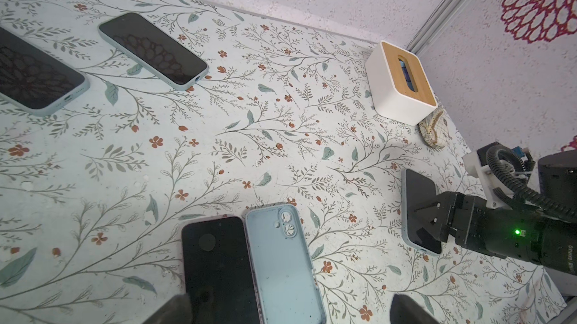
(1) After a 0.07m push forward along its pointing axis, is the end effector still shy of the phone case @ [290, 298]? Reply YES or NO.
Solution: YES
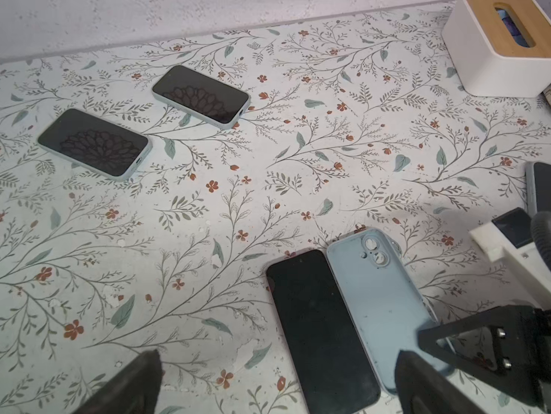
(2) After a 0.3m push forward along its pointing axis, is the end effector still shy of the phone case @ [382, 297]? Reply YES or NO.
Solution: NO
